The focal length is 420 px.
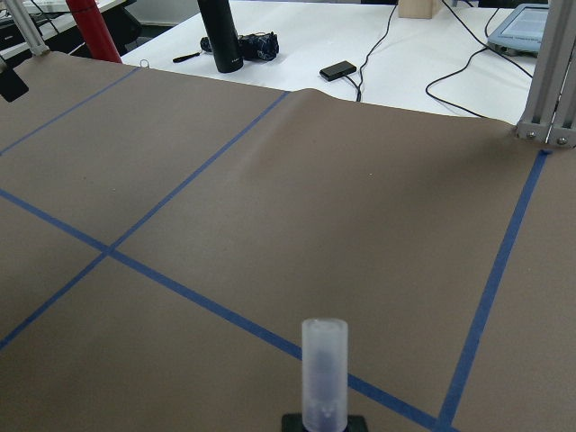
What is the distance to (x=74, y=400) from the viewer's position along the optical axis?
14.53 inches

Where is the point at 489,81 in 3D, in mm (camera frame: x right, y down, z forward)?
(402, -266, 829)

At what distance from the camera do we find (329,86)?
92.2 centimetres

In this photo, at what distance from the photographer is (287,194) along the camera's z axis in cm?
52.1

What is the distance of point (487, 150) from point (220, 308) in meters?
0.371

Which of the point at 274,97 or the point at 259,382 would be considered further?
the point at 274,97

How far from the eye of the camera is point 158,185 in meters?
0.583

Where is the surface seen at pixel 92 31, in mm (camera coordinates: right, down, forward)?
(-486, -453, 1027)

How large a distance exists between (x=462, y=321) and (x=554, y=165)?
24.4 cm

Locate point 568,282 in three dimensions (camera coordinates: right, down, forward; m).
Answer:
(0.250, 0.060, 0.369)

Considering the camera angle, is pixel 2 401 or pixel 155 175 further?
pixel 155 175

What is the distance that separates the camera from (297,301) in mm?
405

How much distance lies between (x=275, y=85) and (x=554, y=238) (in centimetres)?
71.4

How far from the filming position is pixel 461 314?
0.365 metres

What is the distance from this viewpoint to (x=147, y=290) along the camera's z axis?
448mm

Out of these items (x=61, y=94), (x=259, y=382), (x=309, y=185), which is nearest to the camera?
(x=259, y=382)

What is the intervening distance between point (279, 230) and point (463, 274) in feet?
0.652

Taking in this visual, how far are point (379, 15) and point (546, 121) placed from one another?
82.1 cm

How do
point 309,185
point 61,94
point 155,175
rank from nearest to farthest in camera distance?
1. point 309,185
2. point 155,175
3. point 61,94

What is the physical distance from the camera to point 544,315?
0.351 m

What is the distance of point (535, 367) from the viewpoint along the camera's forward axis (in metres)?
0.322

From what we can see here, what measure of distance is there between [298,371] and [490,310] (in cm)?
17.6
